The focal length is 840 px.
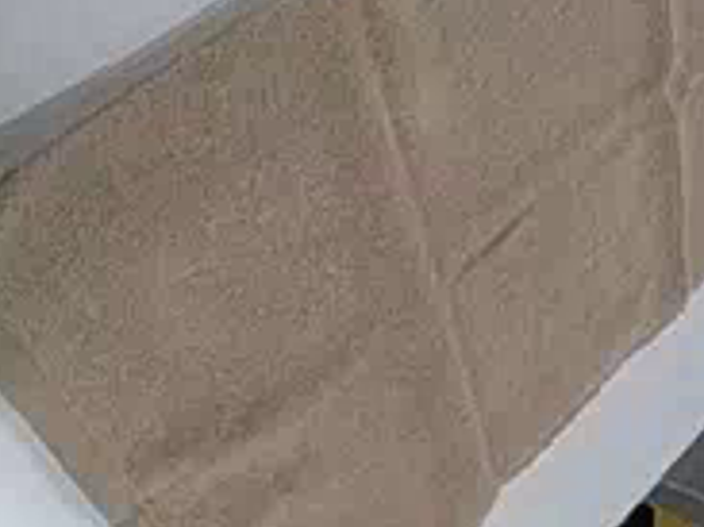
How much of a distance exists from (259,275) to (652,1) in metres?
0.275

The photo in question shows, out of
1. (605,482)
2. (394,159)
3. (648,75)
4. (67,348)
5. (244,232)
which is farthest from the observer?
(605,482)

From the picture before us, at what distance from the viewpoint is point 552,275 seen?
47.4 cm

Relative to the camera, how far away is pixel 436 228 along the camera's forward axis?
1.315 feet

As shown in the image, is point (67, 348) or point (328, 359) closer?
point (67, 348)

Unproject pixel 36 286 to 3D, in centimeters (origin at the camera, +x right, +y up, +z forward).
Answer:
(-10.8, -0.8, 27.4)

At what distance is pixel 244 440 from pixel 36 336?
11.1 cm

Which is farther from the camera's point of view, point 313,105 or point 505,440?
point 505,440

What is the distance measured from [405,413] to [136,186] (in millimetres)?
197

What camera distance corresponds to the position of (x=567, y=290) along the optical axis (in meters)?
0.489

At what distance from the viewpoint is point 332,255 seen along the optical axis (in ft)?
1.184

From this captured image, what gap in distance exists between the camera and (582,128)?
45.7 cm

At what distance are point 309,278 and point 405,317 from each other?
0.219ft

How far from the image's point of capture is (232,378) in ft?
1.123

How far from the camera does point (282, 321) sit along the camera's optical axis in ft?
1.157

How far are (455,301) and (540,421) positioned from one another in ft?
0.422

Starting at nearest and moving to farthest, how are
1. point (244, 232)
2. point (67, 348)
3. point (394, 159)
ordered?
point (67, 348)
point (244, 232)
point (394, 159)

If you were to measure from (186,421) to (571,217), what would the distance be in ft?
0.816

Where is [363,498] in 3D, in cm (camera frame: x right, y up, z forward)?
(0.5, -11.8, 41.8)

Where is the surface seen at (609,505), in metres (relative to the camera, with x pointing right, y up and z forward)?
(0.182, -0.174, 0.617)

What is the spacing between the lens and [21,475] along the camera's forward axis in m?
0.293

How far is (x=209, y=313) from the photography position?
32.5cm

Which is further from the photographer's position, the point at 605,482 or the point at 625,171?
the point at 605,482
